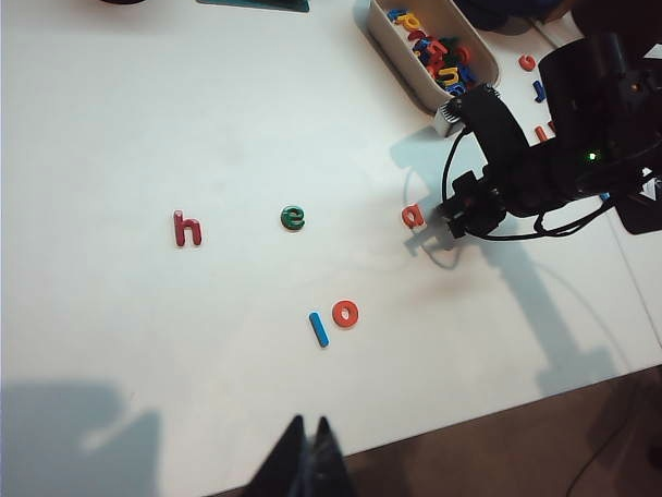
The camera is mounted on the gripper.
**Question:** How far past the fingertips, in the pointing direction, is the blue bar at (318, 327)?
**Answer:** About 11.1 in, forward only.

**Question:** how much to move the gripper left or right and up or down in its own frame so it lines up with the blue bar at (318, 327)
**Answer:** It's 1.1 in left and 8.1 in down in the gripper's frame.

